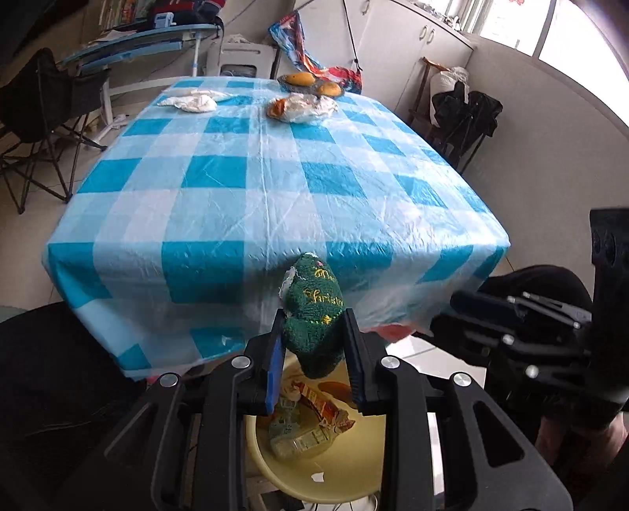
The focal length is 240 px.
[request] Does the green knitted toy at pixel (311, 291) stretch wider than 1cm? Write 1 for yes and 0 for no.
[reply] 1
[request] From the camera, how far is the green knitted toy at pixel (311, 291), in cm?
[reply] 11.9
